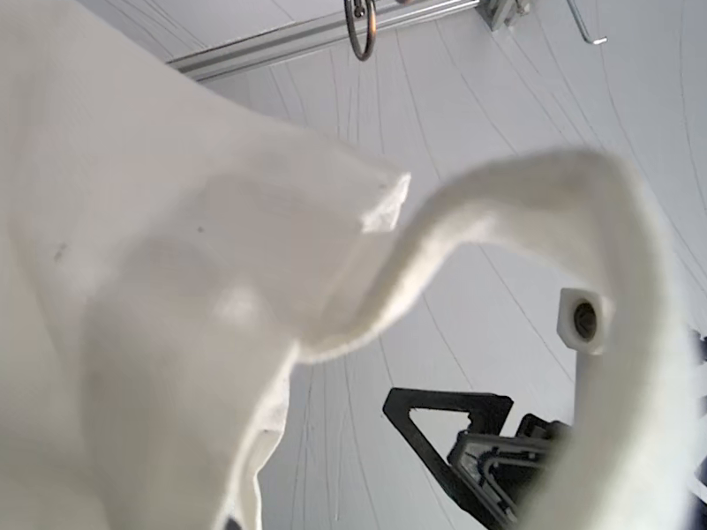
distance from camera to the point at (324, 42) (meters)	0.81
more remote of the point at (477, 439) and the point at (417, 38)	point at (417, 38)
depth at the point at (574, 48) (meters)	0.81
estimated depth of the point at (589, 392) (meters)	0.10
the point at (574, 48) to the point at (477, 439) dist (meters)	0.60
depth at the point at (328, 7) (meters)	0.77
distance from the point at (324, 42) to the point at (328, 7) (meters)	0.05
